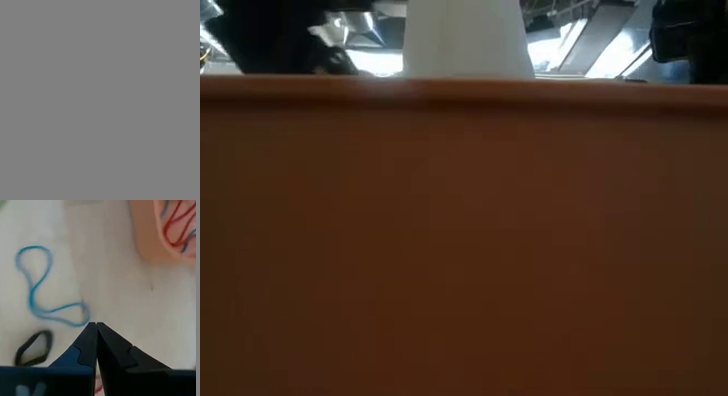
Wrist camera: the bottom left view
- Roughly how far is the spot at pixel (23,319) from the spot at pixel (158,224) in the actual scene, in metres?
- 0.169 m
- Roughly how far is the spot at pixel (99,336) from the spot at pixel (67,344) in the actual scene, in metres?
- 0.137 m
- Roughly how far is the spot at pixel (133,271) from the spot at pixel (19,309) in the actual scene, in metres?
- 0.145 m
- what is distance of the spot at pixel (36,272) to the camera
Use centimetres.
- 20.4 cm
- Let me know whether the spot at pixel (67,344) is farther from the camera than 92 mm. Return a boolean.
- True
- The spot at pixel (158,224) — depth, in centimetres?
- 14.3 cm
